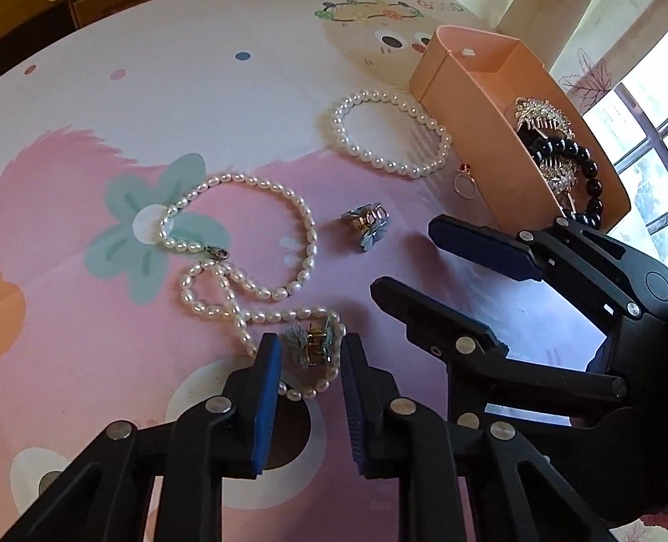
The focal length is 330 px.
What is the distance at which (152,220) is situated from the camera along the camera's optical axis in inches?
5.45

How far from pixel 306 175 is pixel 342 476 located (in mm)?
146

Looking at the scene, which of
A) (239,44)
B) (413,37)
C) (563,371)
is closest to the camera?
(563,371)

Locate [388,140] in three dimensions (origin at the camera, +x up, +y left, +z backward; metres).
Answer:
(0.078, -0.034, -0.184)

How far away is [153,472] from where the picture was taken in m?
0.062

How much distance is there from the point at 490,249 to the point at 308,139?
0.111m

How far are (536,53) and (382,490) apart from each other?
45.0 centimetres

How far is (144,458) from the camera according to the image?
0.061 meters

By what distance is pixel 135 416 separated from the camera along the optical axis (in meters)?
0.111

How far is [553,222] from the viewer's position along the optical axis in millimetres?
137

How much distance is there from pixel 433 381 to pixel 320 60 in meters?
0.214

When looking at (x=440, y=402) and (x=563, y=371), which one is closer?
(x=563, y=371)

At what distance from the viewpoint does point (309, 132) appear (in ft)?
0.568

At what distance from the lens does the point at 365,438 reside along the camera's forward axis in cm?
7.2

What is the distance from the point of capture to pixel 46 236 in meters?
0.121

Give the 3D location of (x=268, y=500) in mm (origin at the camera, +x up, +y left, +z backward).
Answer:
(-99, 26, -114)

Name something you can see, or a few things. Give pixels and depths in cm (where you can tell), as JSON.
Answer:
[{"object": "blue flower hair clip", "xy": [311, 342], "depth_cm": 13.1}, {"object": "long pearl necklace", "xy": [254, 241]}]

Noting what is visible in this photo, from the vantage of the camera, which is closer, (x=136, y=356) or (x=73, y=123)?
(x=136, y=356)
